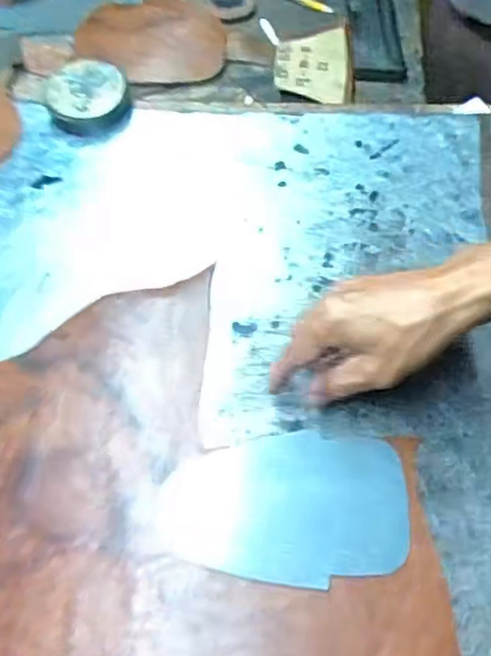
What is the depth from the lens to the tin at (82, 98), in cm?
60.8
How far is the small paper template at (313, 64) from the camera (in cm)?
66.9
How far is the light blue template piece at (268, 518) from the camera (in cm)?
43.6
